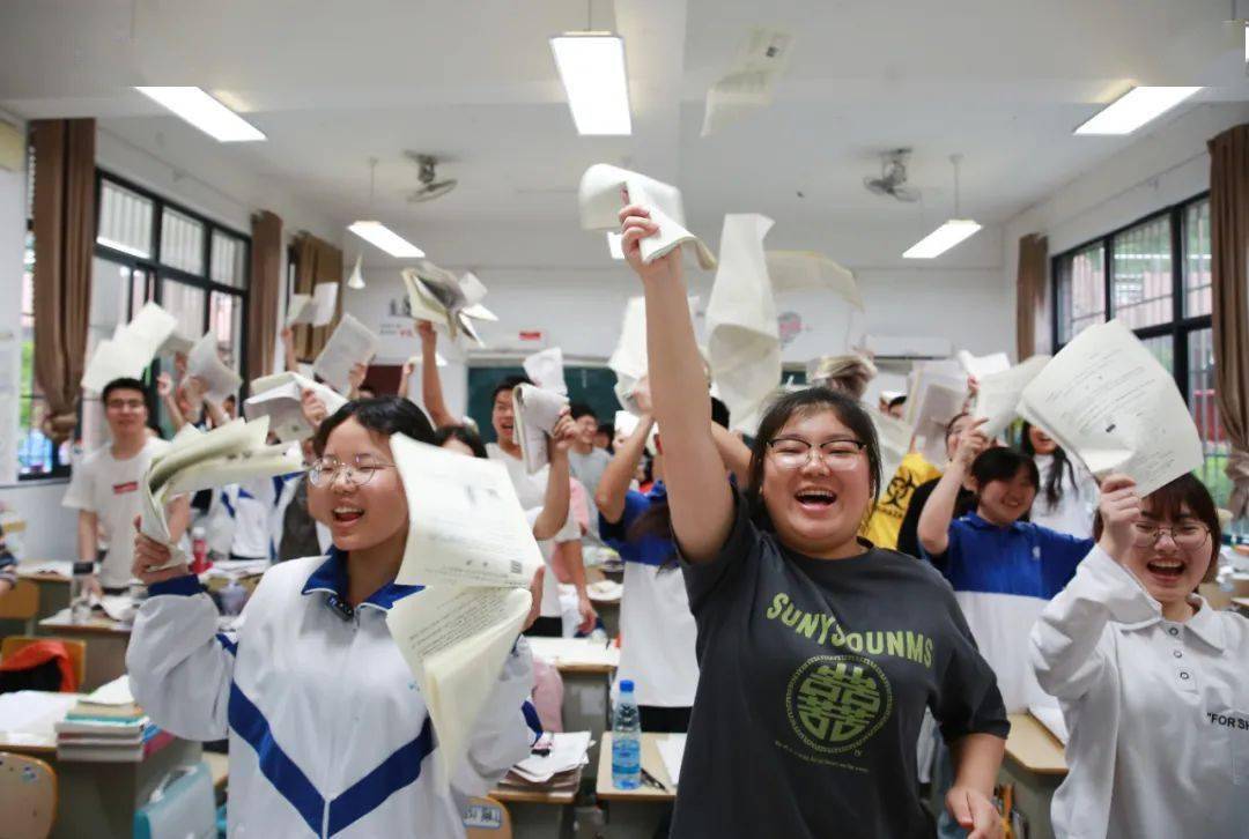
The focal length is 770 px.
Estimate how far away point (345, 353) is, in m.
3.367
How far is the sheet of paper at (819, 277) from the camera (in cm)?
176.0
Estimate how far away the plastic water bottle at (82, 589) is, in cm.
369.5
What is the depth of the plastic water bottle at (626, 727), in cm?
212.1
